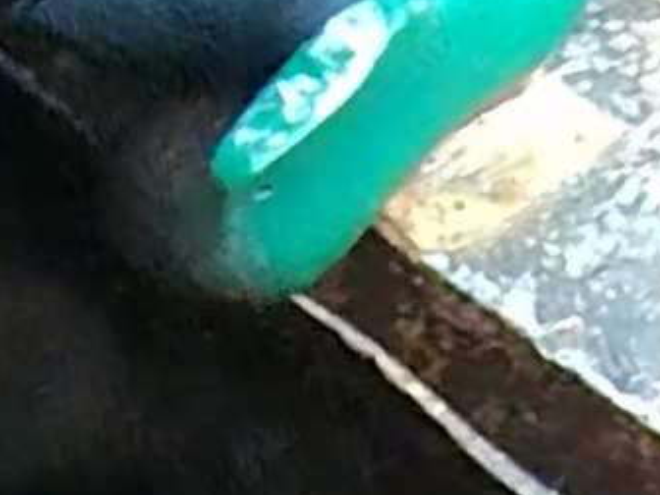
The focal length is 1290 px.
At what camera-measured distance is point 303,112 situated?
490 mm

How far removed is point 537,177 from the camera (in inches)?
22.38

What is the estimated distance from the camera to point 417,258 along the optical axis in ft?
1.806

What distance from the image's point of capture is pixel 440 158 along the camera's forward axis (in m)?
0.575

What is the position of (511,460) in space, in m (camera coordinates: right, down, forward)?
(0.076, 0.090, 0.544)

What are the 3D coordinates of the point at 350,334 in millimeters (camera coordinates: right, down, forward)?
(10, 39, 590)

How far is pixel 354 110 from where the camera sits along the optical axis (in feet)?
1.611

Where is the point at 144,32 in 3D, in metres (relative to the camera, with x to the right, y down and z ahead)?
(-0.080, -0.095, 0.590)

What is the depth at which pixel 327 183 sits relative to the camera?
502 millimetres

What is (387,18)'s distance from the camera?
1.637 ft

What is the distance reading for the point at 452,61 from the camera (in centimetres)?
52.7

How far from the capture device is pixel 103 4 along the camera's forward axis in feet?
1.853
